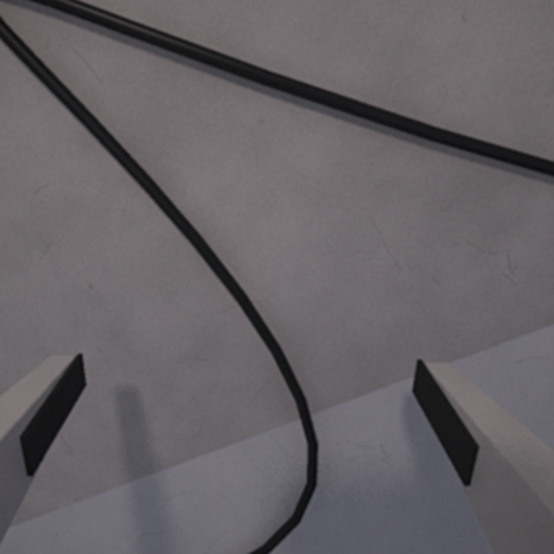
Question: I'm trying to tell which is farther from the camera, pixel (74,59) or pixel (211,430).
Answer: Pixel (211,430)

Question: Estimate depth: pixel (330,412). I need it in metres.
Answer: 0.175 m

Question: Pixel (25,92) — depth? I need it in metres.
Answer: 0.123 m

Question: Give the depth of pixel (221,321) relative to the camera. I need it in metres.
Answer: 0.156 m

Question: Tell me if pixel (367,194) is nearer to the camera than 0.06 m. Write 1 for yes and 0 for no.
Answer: 0

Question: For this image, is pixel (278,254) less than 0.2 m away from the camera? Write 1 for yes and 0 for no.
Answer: 1

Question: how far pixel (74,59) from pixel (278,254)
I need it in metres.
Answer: 0.083 m

